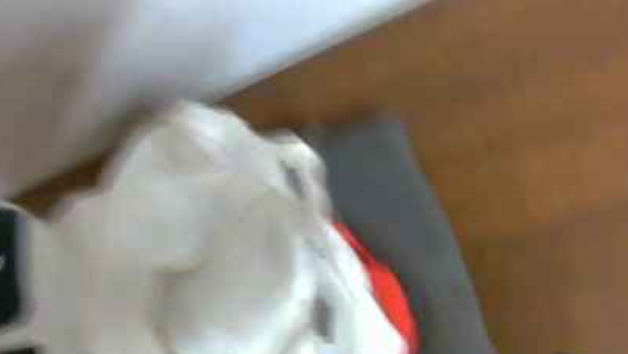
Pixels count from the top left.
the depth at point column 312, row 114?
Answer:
That's 33.8 cm.
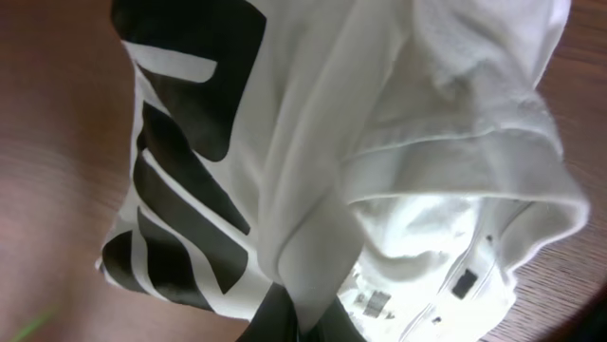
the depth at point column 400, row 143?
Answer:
That's 14.4 cm.
